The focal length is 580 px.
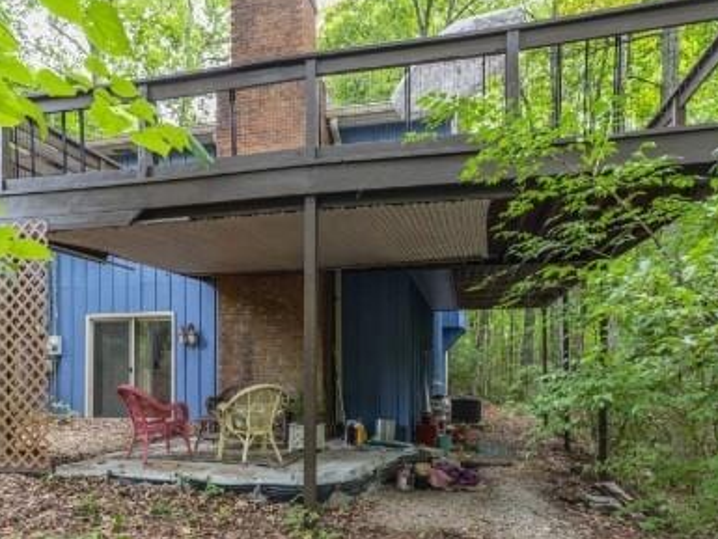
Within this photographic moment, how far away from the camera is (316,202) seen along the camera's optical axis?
16.3 feet

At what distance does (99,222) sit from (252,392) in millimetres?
2228

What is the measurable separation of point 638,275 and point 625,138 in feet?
5.93

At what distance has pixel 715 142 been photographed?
411 cm

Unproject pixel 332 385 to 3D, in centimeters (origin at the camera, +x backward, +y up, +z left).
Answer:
(-854, -173, 38)

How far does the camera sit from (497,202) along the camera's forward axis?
207 inches

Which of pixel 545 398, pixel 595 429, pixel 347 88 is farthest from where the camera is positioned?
pixel 347 88

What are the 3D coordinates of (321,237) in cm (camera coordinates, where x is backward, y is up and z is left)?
(-668, 36, 42)

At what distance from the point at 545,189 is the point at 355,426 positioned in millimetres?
4925

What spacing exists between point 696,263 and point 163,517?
4.29 metres

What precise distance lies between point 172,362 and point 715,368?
333 inches

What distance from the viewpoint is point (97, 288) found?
10332 mm

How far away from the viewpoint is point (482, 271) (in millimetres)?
9293

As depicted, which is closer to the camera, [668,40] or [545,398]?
[545,398]

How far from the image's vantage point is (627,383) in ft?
10.3

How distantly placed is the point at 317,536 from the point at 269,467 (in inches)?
66.5

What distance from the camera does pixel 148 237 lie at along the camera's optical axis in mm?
6763

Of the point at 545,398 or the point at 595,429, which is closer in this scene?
the point at 545,398

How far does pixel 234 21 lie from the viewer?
342 inches

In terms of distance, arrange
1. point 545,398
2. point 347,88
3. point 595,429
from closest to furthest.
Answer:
point 545,398, point 595,429, point 347,88

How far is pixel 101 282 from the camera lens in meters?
10.3

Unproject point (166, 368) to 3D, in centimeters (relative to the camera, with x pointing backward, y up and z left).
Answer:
(-977, -167, 322)
